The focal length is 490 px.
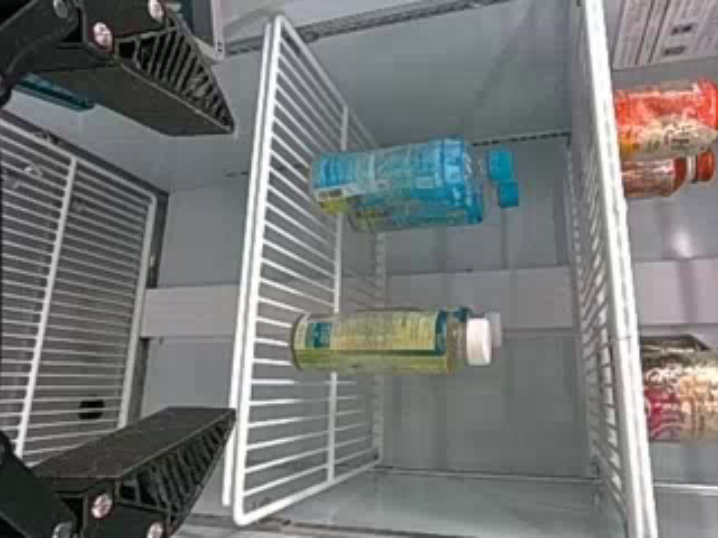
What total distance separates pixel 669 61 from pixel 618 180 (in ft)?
0.990

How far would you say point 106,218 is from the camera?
2.793ft

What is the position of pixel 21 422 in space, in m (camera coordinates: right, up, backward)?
(-0.458, -0.211, -0.714)

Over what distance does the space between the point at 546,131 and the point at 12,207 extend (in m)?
0.753

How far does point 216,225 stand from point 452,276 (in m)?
0.446

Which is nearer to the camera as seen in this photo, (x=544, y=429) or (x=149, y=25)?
(x=149, y=25)

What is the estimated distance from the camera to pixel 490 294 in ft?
2.219

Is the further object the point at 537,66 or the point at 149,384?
the point at 149,384

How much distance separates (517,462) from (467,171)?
0.400 m

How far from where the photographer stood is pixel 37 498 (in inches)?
3.41

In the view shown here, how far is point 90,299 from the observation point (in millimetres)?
817

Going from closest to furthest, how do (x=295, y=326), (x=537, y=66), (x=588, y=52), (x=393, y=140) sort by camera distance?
(x=588, y=52), (x=295, y=326), (x=537, y=66), (x=393, y=140)

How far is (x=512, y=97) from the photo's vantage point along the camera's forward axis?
1.940 feet

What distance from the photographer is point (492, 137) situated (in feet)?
2.267

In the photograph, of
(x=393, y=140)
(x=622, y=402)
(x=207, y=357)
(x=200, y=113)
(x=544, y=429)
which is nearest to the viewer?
(x=200, y=113)

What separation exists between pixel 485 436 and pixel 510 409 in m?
0.049

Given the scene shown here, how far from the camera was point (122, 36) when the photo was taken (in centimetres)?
11.8

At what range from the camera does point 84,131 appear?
74.2cm

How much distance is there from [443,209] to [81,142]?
0.574 meters

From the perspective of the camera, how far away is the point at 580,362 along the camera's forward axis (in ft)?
2.034

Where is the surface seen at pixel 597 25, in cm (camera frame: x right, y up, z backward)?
(18.0, 18.4, -34.7)

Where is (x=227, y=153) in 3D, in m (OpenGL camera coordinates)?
(-0.203, 0.182, -0.790)

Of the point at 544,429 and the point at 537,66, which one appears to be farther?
the point at 544,429
